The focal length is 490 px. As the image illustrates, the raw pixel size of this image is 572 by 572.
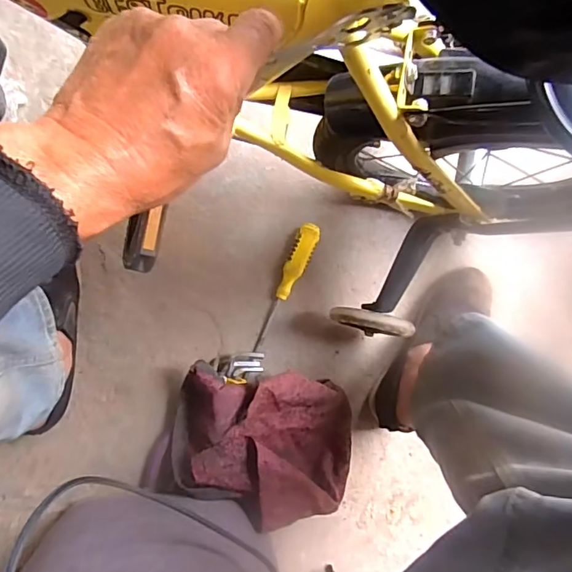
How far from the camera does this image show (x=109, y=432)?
0.656m

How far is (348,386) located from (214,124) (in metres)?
0.548

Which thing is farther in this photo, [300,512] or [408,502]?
[408,502]

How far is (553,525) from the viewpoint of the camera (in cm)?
27.9

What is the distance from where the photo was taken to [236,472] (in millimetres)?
618

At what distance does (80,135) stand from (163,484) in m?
0.576

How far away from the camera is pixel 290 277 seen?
2.177 ft

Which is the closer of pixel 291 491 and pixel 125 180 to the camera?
pixel 125 180

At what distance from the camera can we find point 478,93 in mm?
353

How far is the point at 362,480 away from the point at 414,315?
257 millimetres

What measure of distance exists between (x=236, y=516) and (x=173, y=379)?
0.194 meters

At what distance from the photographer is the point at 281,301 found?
0.677 metres

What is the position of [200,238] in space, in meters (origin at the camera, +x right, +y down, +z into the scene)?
(-0.117, -0.065, 0.664)

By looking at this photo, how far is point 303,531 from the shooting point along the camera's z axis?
2.356 ft

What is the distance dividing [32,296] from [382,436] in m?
0.510

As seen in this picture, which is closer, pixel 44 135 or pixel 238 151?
pixel 44 135

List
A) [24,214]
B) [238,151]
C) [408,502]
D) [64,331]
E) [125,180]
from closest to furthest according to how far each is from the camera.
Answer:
[24,214], [125,180], [64,331], [238,151], [408,502]

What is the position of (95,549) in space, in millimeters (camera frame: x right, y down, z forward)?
(-199, 274, 508)

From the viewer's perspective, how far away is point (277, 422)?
0.636 meters

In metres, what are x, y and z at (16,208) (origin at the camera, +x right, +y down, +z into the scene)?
(-0.101, -0.029, 0.184)

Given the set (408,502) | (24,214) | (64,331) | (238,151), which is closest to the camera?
(24,214)

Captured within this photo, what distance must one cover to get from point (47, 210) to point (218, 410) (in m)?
0.451

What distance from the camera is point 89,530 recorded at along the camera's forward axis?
542 mm
